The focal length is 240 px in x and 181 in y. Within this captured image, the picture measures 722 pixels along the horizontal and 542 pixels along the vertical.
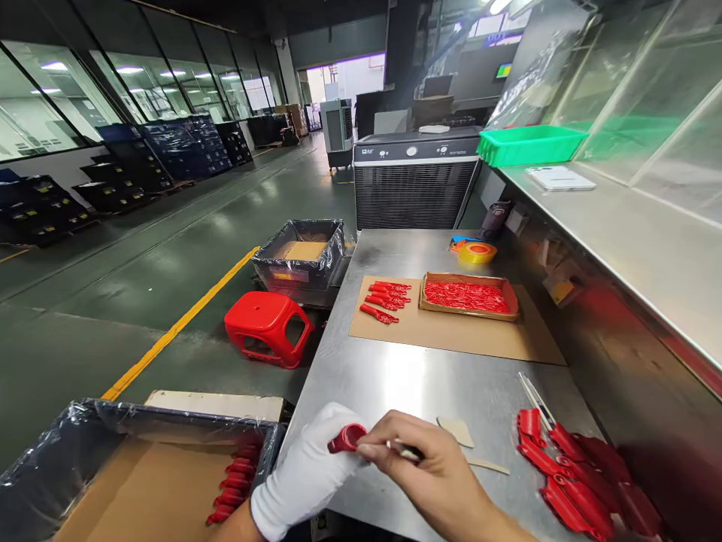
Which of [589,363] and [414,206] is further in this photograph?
[414,206]

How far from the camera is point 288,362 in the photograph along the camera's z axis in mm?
1289

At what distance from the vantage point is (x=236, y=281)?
1909 millimetres

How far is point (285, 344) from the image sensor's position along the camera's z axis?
1.174 m

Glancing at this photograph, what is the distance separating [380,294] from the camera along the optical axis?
0.788m

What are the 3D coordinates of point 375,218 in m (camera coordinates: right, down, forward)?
(0.079, -0.446, 1.563)

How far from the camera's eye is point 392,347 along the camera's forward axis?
0.651 m

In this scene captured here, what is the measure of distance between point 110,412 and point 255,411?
1.247ft

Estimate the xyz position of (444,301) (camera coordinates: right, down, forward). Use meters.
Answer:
(0.243, 0.122, 0.774)

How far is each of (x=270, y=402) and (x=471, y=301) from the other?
77.0 centimetres

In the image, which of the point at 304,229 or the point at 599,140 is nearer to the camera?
the point at 599,140

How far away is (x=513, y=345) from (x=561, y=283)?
22.9cm

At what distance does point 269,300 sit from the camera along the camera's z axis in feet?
3.870

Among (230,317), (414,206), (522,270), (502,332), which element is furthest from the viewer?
(414,206)

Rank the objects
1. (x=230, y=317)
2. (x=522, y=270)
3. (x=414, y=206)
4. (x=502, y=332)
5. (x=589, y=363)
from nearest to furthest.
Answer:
(x=589, y=363)
(x=502, y=332)
(x=522, y=270)
(x=230, y=317)
(x=414, y=206)

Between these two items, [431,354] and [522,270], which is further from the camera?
[522,270]

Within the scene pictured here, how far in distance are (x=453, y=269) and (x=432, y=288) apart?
0.220m

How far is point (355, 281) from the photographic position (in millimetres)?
876

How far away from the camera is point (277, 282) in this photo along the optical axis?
123.7 cm

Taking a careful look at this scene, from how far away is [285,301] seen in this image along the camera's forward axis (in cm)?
117.8

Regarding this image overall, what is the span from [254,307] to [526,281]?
44.21 inches

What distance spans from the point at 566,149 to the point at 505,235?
1.365 feet

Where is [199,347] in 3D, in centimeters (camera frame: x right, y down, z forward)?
(-112.6, 70.9, 148.2)
